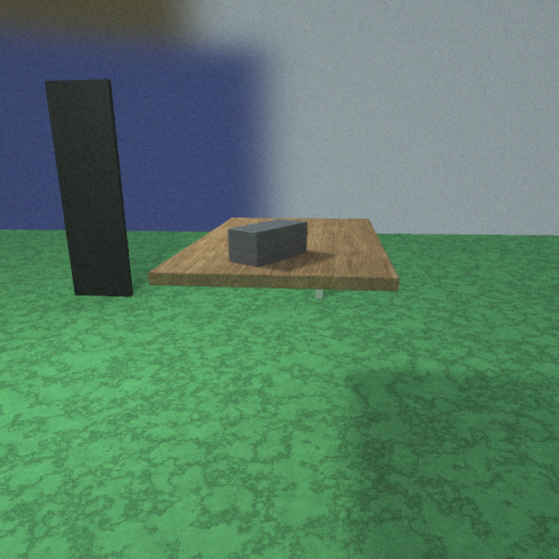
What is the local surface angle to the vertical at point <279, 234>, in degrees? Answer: 1
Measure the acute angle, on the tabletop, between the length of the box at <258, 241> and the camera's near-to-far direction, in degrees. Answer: 40
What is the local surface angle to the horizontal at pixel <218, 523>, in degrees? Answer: 0
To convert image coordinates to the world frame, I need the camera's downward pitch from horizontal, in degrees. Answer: 16
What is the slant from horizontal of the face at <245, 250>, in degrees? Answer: 90
